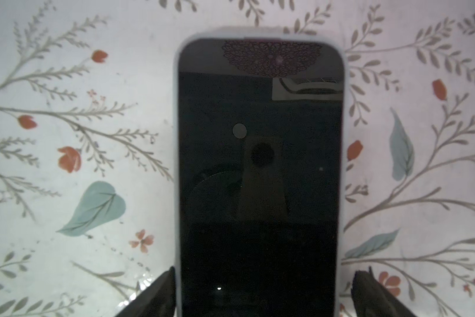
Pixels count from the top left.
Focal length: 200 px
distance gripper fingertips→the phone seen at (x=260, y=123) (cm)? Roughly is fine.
7
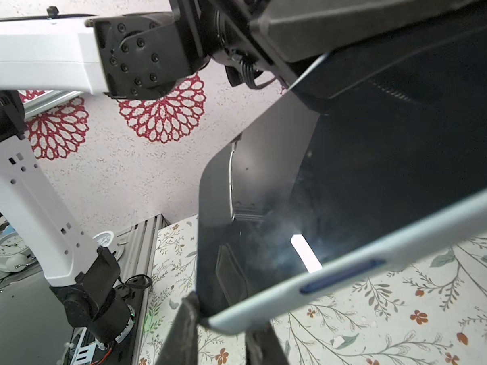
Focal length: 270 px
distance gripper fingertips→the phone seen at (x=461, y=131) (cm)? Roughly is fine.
9
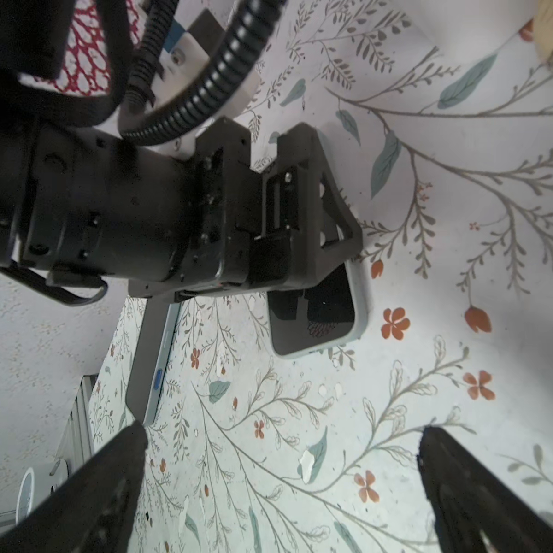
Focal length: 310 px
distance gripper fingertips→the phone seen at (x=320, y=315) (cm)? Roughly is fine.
11
